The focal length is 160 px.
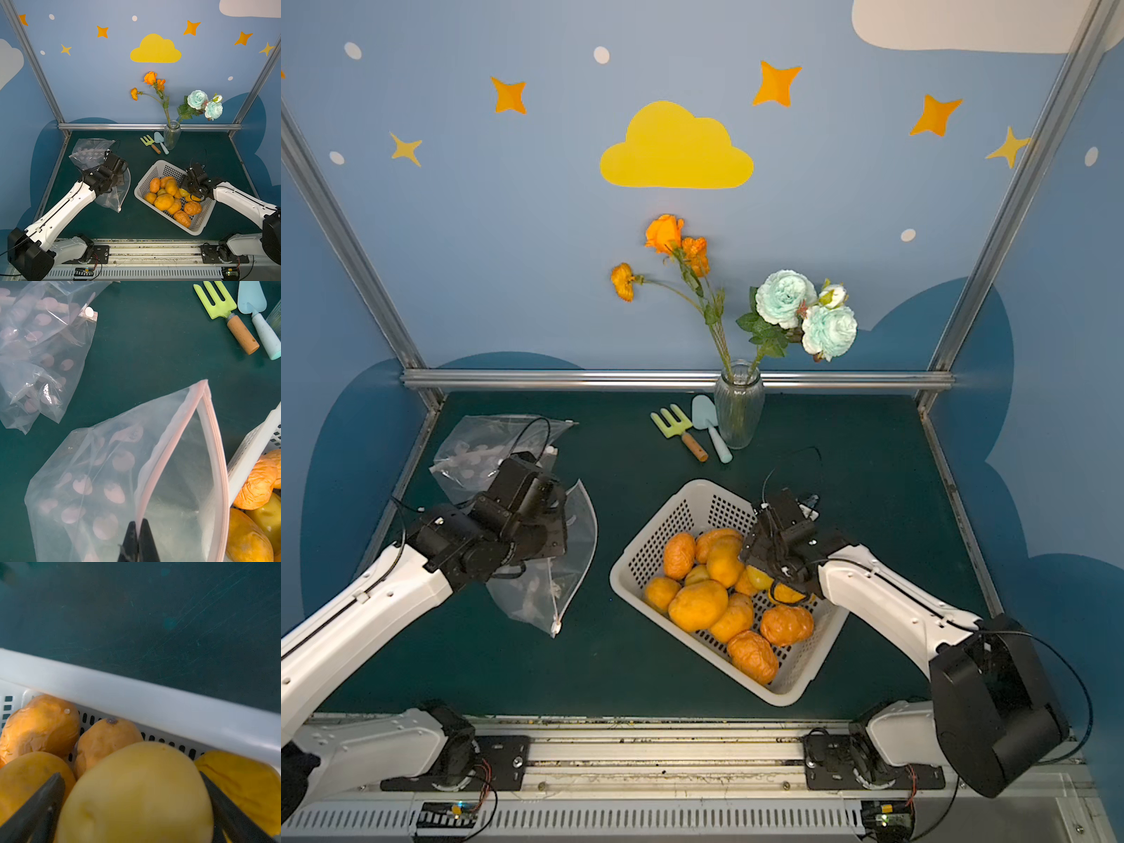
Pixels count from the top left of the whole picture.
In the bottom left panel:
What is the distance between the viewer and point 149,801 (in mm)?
65

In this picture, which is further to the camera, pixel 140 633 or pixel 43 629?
pixel 43 629

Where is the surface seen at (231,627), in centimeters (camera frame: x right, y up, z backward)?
(7.7, 6.0, -14.1)

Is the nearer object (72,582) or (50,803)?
(50,803)

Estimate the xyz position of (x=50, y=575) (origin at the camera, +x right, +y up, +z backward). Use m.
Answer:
(-0.106, 0.140, -0.169)

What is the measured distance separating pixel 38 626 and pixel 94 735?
6.19 inches

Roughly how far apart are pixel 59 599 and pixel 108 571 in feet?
0.210

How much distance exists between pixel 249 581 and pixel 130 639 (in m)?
0.108

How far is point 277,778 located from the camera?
0.352 feet

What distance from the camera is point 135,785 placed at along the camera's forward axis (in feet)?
0.219

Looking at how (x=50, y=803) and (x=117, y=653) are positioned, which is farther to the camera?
(x=117, y=653)

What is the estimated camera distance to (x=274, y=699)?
0.141m

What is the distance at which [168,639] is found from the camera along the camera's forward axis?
0.151 metres

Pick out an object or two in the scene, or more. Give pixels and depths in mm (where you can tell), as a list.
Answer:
- basket [142,705]
- yellow potato [137,792]: 66 mm

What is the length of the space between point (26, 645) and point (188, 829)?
0.230 meters

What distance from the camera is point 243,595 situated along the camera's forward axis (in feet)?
0.450

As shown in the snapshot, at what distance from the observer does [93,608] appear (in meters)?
0.163

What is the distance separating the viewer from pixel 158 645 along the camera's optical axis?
15.3 centimetres
